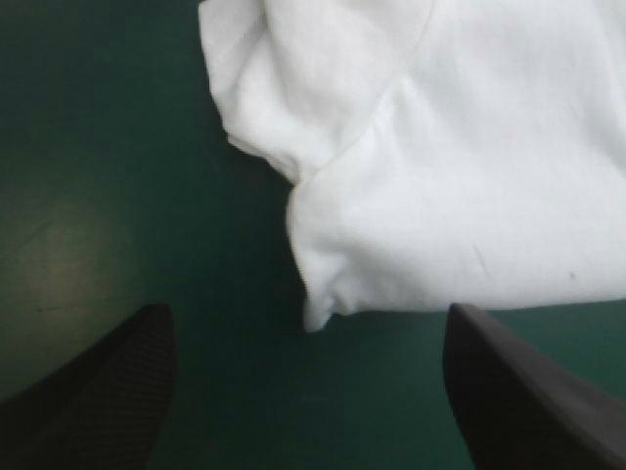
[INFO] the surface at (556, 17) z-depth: 15.9 centimeters
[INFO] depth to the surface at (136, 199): 15.9 centimeters
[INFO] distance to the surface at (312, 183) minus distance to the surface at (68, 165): -2.8 centimeters
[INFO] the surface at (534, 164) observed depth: 16.0 centimeters
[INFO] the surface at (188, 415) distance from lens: 16.1 centimeters
